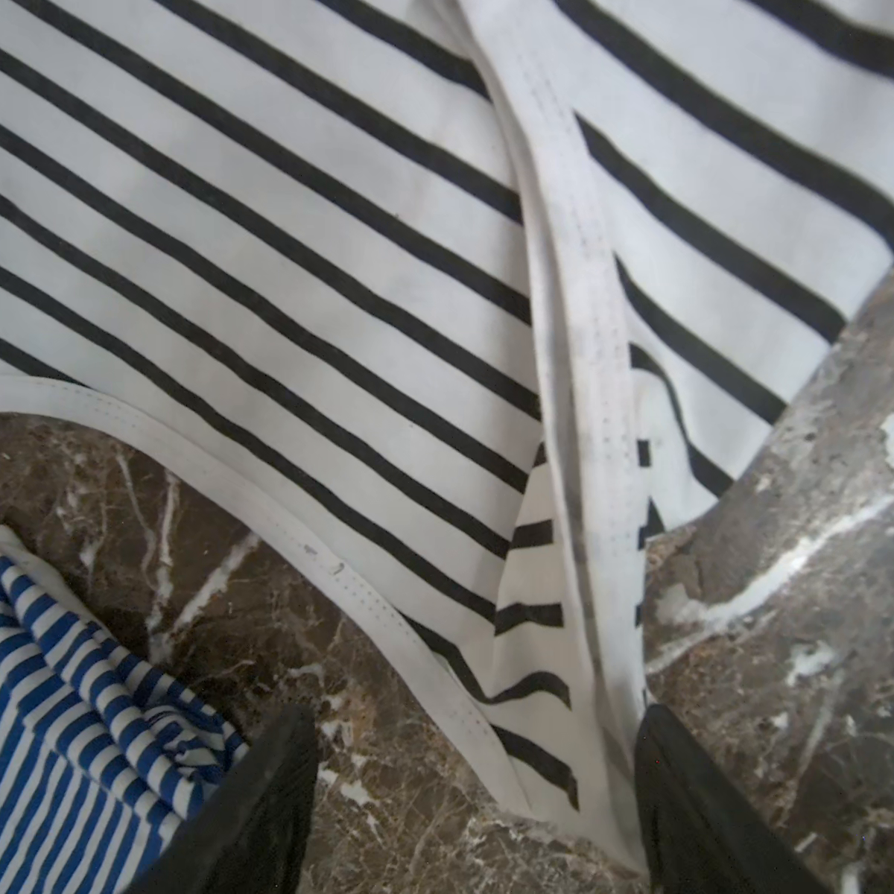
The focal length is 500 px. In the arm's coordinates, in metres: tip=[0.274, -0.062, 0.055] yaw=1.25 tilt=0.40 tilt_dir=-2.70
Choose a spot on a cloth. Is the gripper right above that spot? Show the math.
Cloth: pixel (449, 268)
Where the gripper would land: (516, 622)
Offset right in the image ≈ -0.020 m
Offset up in the image ≈ 0.085 m
Image right, in the arm's axes = (cos(yaw), sin(yaw)) = (cos(1.25), sin(1.25)) = (0.315, 0.949)
Image up, in the arm's axes = (-sin(yaw), cos(yaw)) = (-0.949, 0.315)
Move = offset right * image right + offset up * image up = -0.020 * (0.315, 0.949) + 0.085 * (-0.949, 0.315) = (-0.087, 0.008) m
Goal = tip + move = (0.274, -0.062) + (-0.087, 0.008) = (0.187, -0.054) m
Distance to move = sqrt((-0.087)^2 + 0.008^2) = 0.087 m
Lined up (within 0.02 m)? 0.087 >= 0.02, so no
